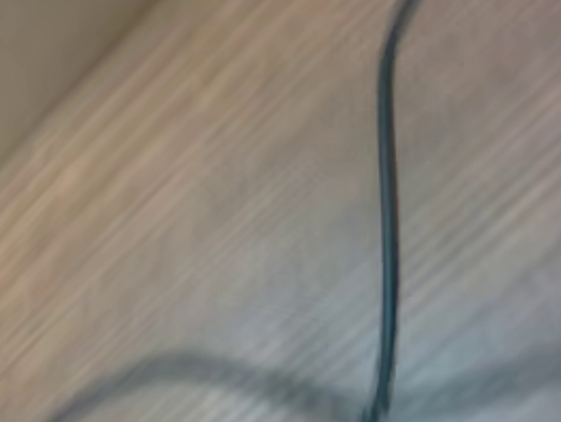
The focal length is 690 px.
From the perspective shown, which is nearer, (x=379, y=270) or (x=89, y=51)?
(x=379, y=270)

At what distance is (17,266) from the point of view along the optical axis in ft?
0.834

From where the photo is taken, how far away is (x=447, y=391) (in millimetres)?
193

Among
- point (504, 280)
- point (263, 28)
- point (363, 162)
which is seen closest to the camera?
point (504, 280)

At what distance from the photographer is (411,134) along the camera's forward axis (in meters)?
0.218

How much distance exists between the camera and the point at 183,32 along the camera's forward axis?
25.9 centimetres

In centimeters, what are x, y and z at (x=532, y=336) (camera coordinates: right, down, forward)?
(6.6, 3.4, 19.1)

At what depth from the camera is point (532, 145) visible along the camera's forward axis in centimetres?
20.6

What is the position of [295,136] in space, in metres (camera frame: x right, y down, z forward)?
(0.004, -0.024, 0.231)

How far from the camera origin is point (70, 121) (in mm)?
266

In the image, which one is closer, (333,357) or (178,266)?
(333,357)

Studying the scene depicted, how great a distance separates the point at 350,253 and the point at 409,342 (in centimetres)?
3.2

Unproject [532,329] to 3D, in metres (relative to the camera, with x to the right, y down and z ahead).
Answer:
(0.066, 0.032, 0.191)

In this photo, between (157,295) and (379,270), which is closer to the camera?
(379,270)

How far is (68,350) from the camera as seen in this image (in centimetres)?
23.6

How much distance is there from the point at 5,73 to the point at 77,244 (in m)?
0.069

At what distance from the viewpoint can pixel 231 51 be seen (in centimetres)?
24.9

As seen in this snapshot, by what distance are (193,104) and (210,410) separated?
4.22 inches

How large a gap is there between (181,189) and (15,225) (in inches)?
2.88

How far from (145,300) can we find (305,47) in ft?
0.332

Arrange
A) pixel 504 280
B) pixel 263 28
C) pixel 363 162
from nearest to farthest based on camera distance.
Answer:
pixel 504 280 → pixel 363 162 → pixel 263 28

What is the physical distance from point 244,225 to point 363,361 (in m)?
0.059

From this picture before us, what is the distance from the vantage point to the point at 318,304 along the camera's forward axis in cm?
21.2
